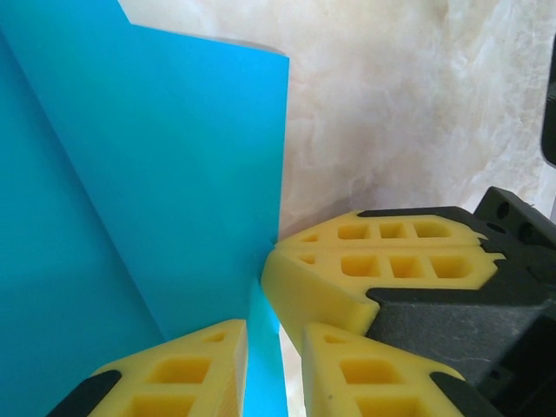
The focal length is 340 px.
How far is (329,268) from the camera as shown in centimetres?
9.0

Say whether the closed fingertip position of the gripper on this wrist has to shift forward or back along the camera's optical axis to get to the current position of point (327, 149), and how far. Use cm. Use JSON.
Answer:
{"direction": "forward", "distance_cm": 2.8}

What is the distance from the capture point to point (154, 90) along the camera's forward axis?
75mm

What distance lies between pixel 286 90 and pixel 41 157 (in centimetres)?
6.6

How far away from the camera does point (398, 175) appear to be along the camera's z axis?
15.9 cm

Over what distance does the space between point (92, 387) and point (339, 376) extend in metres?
0.043

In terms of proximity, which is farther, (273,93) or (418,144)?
(418,144)

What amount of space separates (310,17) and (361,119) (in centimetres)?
4.3

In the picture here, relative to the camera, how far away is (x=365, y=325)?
7.6 cm

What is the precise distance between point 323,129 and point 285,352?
0.278 feet

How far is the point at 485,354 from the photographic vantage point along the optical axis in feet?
0.253

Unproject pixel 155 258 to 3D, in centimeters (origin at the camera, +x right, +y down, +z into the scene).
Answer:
(-2.9, 1.2, 8.4)

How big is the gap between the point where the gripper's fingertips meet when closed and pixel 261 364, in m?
0.026

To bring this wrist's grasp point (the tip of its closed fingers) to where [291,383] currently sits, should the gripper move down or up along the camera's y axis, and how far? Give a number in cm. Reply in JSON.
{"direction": "down", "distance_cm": 3.6}

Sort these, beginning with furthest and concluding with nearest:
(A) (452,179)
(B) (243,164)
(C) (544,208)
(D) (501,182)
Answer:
(C) (544,208) → (D) (501,182) → (A) (452,179) → (B) (243,164)

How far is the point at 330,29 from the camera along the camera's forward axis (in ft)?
0.361

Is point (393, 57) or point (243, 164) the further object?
point (393, 57)

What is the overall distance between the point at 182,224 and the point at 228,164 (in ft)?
0.067

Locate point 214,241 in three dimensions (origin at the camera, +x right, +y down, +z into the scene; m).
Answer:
(-0.016, 0.008, 0.094)

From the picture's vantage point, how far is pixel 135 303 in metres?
0.085

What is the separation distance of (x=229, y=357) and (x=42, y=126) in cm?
5.8

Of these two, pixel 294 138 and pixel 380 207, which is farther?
pixel 380 207

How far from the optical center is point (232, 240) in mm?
99

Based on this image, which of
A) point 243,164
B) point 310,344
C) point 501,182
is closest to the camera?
point 310,344

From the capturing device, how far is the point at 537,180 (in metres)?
0.342

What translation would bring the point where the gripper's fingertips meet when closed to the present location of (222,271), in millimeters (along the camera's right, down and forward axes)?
(-15, -17, 4)

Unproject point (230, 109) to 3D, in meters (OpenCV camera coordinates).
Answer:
(-0.011, -0.027, 0.090)
